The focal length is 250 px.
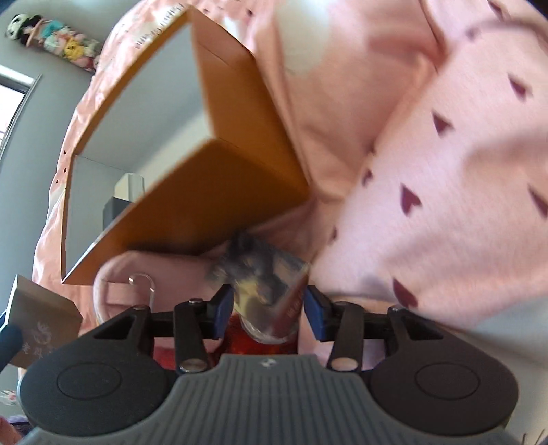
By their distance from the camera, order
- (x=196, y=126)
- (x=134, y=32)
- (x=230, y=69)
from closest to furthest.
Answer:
(x=230, y=69) < (x=196, y=126) < (x=134, y=32)

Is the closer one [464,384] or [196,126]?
[464,384]

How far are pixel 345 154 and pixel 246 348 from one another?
6.47 inches

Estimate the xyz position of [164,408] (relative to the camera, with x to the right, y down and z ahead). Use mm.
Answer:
(-21, 35, 38)

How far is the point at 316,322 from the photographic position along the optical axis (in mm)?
99

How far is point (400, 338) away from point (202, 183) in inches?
4.97

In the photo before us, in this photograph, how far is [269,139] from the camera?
163mm

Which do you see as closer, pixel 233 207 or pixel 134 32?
pixel 233 207

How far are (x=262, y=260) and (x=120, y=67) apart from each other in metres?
0.688

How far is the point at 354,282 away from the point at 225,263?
0.118m

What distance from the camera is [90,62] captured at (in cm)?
139.4

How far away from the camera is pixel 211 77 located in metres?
0.133

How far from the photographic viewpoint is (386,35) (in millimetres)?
99

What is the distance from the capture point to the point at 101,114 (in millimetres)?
270

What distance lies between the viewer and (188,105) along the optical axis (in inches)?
12.44

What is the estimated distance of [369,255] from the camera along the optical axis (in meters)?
0.103

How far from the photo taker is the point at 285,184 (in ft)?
0.560

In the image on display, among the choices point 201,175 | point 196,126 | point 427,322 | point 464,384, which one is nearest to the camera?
point 464,384

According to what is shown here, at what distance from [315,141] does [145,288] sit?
169 millimetres

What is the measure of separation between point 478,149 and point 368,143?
0.083 metres

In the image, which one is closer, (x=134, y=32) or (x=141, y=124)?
(x=141, y=124)

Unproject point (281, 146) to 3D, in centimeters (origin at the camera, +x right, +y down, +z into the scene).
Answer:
(0.7, -6.0, 17.6)

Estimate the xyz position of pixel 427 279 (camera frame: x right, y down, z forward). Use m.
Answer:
(0.055, 0.017, 0.077)
